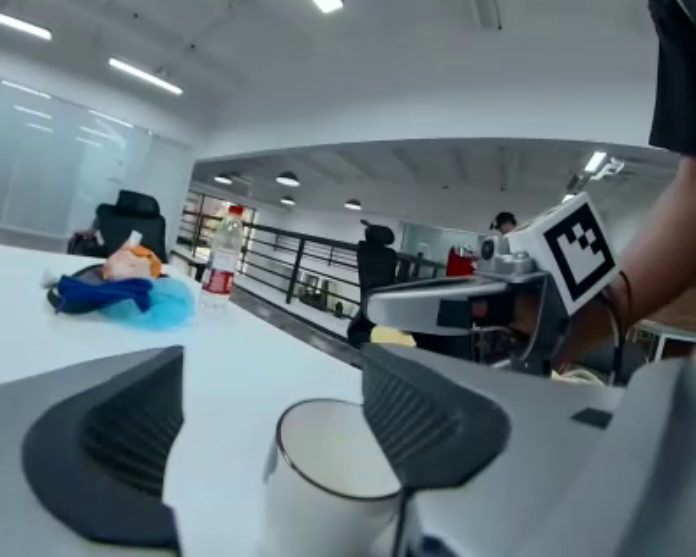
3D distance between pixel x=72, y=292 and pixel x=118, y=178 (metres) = 5.08
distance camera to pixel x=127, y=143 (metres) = 3.28
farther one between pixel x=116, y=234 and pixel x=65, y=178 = pixel x=65, y=178
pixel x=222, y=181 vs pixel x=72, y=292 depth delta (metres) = 4.77
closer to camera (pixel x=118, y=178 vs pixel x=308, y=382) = pixel x=308, y=382
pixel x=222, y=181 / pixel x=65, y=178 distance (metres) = 3.15
